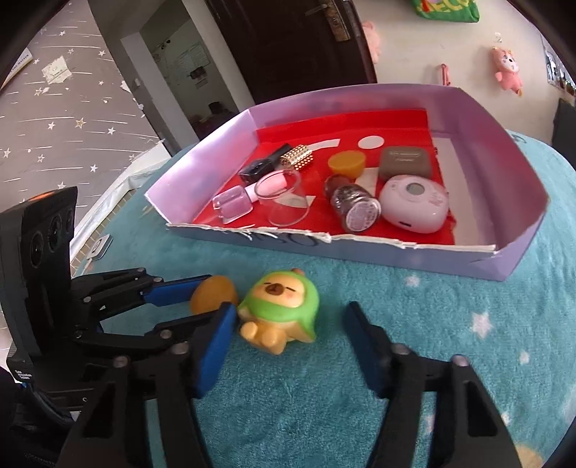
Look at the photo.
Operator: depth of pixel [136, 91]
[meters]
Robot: about 1.414 meters
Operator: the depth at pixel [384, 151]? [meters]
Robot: about 0.178 meters
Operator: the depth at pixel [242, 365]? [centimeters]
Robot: about 12.2 centimeters
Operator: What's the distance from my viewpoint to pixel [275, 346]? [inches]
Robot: about 3.9 inches
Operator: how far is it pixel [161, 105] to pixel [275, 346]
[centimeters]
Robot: about 247.1 centimeters
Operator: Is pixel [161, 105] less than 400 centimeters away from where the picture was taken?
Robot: yes
